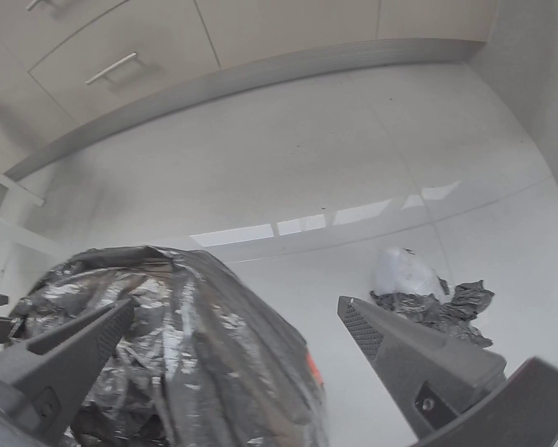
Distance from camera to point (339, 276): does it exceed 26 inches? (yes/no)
No
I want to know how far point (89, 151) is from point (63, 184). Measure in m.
0.148 meters
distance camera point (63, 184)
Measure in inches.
19.1 inches
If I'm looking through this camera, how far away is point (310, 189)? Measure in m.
0.395 meters
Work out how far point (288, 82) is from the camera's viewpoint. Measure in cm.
51.8 centimeters
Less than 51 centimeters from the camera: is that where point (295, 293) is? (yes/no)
Yes
